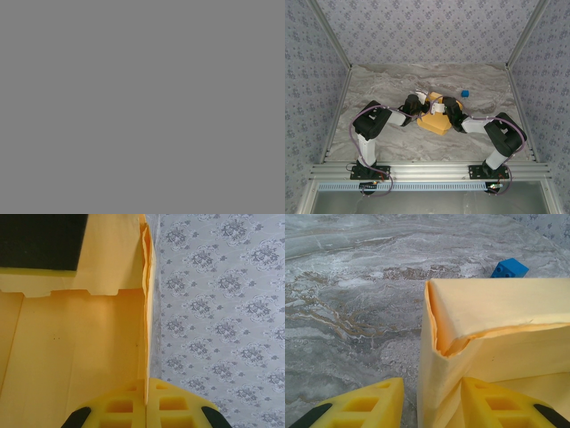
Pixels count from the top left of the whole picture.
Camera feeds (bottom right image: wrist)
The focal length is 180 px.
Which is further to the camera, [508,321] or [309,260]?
[309,260]

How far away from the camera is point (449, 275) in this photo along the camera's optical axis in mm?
258

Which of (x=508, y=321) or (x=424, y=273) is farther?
(x=424, y=273)

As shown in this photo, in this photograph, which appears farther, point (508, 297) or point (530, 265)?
point (530, 265)

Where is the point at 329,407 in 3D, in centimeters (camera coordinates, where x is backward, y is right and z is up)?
(-6.1, -3.5, -3.1)

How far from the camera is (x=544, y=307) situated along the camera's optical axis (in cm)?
6.4

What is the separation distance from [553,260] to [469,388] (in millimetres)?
433

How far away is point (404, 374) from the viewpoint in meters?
0.150

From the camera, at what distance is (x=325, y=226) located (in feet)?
0.893

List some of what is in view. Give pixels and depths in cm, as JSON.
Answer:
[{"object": "blue block", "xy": [510, 268], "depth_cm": 24.5}, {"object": "box", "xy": [494, 310], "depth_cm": 6.2}]

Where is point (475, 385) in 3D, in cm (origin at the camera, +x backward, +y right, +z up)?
(-7.9, 2.1, -2.9)

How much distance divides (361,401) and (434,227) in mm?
368

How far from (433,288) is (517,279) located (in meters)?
0.040

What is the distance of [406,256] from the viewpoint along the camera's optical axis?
26.5 cm

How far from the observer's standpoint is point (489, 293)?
71 mm

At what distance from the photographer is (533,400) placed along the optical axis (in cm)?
6.5

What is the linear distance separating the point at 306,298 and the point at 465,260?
0.768 feet

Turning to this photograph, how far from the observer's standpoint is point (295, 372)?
13.2cm
